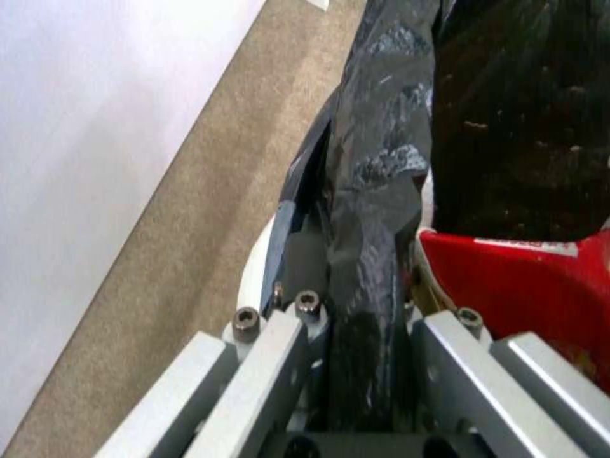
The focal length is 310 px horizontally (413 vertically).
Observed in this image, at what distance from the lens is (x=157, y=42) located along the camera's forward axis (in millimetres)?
390

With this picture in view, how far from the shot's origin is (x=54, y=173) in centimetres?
30.4

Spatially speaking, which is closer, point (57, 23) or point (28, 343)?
point (57, 23)

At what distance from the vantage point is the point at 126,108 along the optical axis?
37.4 centimetres

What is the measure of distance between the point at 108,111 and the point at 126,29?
6.9 cm

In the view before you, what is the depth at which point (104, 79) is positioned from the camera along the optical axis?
1.064 ft

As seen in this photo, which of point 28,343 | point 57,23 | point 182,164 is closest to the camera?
point 57,23

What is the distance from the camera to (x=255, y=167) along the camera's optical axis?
23.03 inches

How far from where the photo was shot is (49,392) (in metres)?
0.408

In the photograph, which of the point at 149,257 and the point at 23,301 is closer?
the point at 23,301

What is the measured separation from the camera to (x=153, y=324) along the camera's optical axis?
1.511 ft

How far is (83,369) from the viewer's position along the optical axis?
42.4 cm

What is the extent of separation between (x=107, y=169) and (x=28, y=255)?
106 millimetres

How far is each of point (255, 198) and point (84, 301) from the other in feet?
0.920

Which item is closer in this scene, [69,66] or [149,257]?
[69,66]

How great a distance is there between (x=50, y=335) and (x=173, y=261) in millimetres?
166

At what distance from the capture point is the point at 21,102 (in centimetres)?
24.9

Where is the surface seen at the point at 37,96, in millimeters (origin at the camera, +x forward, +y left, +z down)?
(261, 225, -84)

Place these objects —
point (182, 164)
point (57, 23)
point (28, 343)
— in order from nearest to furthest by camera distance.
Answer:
point (57, 23) < point (28, 343) < point (182, 164)

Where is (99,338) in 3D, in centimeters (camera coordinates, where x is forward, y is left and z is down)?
(44.0, 29.3, 11.7)

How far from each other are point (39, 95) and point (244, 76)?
43.4 cm

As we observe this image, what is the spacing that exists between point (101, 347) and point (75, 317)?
4.5 cm

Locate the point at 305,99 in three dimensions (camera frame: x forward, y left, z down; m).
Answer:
(0.679, 0.000, -0.211)
